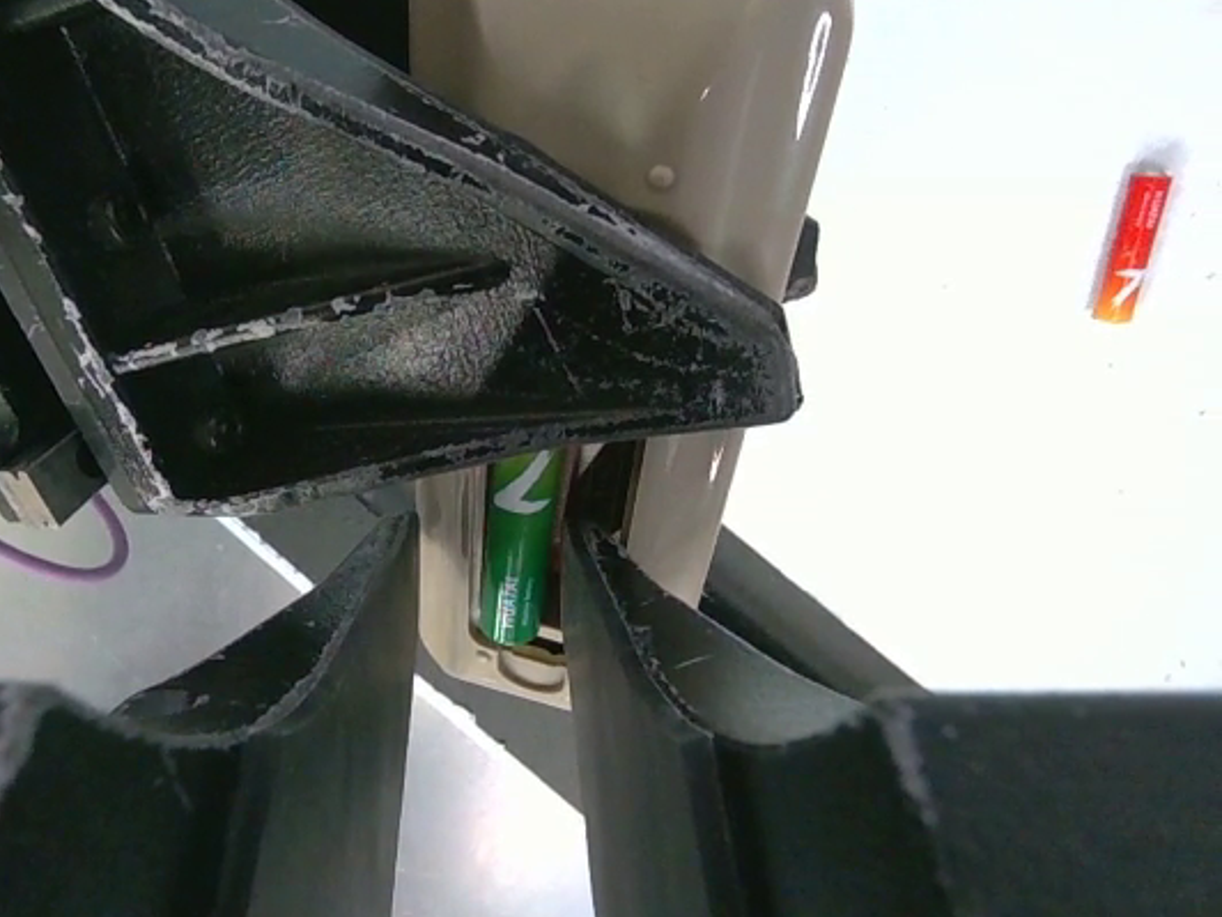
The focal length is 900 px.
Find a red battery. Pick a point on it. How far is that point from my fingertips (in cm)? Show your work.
Where the fingertips would meet: pixel (489, 532), depth: about 14.9 cm
Red battery: pixel (1133, 247), depth: about 26.0 cm
Forward = object depth - fingertip depth = 26.0 - 14.9 = 11.1 cm
Right of the fingertips: about 18.8 cm
Down from the fingertips: about -7.1 cm
Straight-line distance = sqrt(forward^2 + right^2 + down^2) = sqrt(11.1^2 + 18.8^2 + (-7.1)^2) = 23.0 cm
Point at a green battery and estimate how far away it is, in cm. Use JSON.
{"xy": [524, 481], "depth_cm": 13.1}
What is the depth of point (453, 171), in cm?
9.5
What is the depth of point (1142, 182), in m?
0.254
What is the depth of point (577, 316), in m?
0.103
